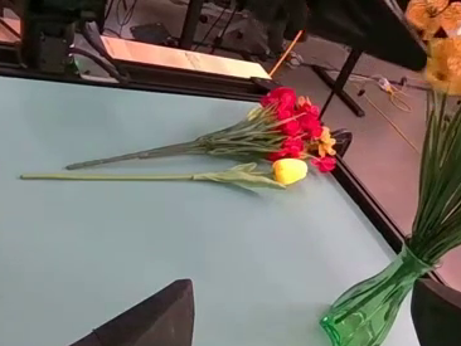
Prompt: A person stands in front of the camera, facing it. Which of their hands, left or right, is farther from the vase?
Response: right

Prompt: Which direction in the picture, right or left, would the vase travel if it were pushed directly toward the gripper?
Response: left

